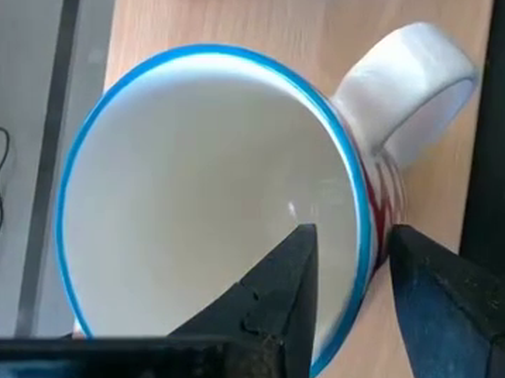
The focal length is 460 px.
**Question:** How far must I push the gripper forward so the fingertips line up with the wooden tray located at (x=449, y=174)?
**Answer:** Counting only the direction the gripper points, the wooden tray located at (x=449, y=174) is ahead of the jaw tips by 7.6 centimeters.

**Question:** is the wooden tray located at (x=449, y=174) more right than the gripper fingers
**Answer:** yes

